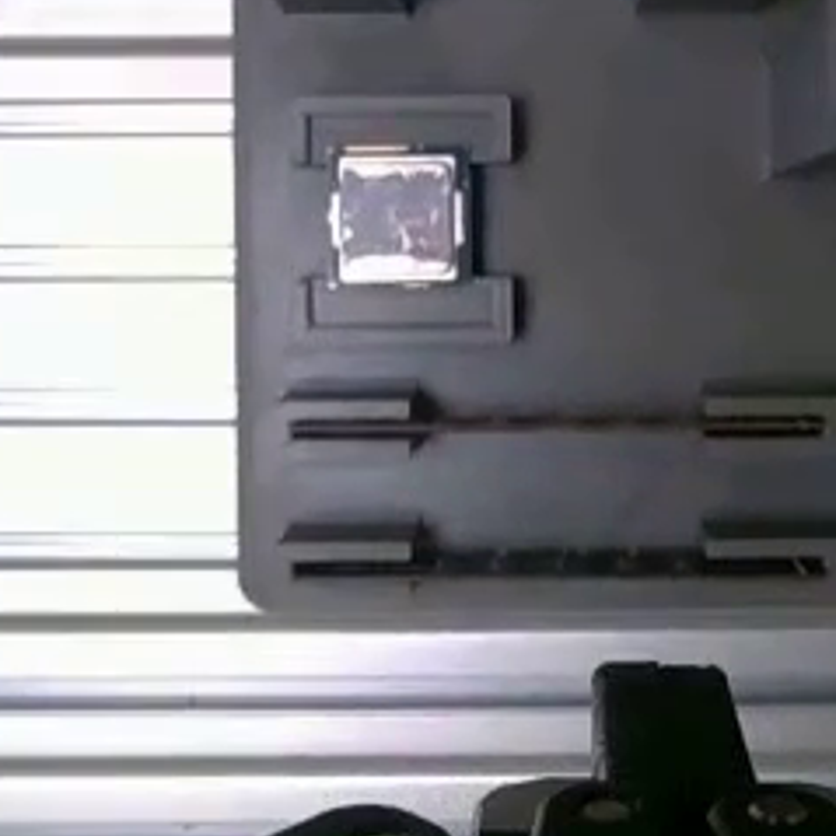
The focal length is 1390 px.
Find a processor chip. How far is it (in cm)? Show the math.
Position in the image: (397, 197)
Opposite edges: (330, 218), (463, 218)
Apparent size = 463 − 330 = 133 px
Real size ≈ 3.4 cm
Depth = focal length × real size ÷ apparent size = 1390 × 3.4 ÷ 133 = 35.5 cm
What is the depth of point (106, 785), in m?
0.377
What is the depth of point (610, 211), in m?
0.368
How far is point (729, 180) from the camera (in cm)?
36.8
